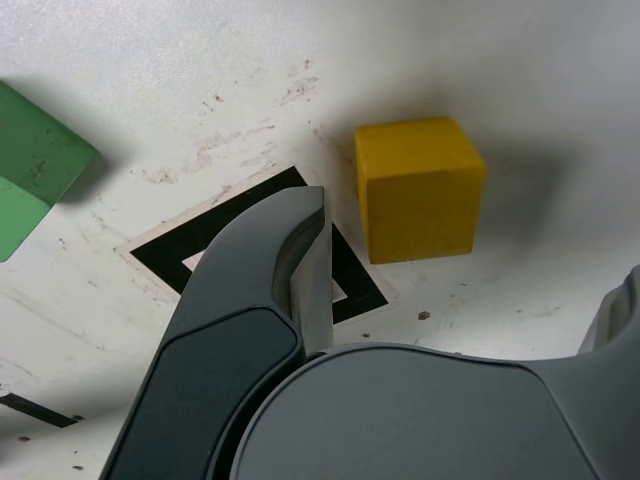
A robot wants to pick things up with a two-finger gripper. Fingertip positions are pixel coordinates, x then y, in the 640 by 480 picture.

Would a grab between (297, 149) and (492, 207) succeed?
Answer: Yes

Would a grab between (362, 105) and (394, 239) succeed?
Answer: Yes

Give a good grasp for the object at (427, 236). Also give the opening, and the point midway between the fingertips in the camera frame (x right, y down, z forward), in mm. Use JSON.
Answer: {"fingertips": [[338, 238], [491, 99]], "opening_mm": 83, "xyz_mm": [36, -26, 159]}

